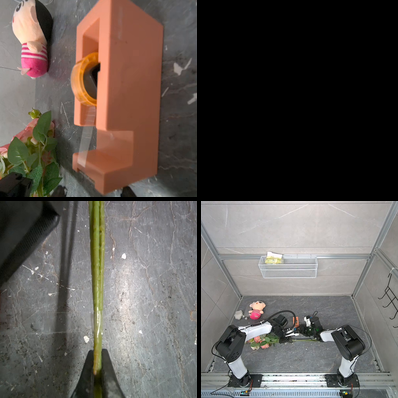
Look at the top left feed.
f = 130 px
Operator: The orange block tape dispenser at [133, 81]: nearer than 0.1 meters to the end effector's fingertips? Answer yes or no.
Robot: Yes.
